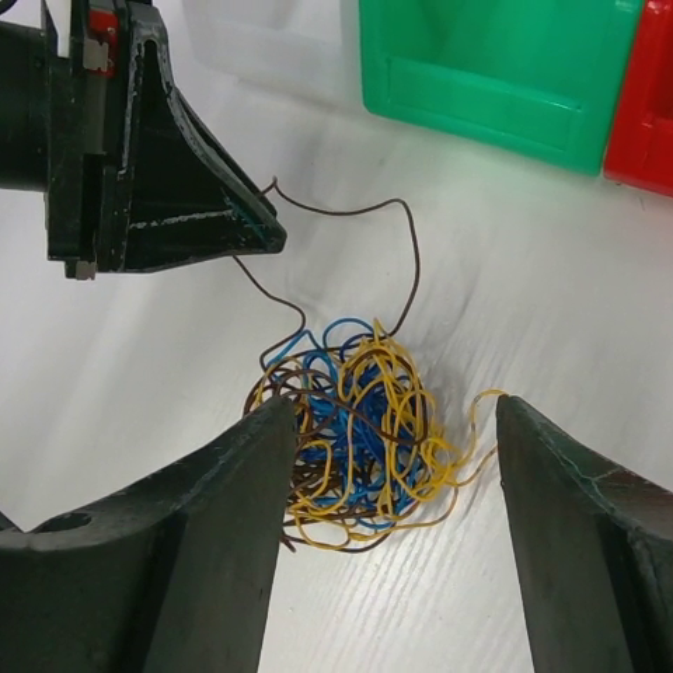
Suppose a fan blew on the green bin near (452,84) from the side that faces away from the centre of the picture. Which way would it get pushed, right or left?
Left

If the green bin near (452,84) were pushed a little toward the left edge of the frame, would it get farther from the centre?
No

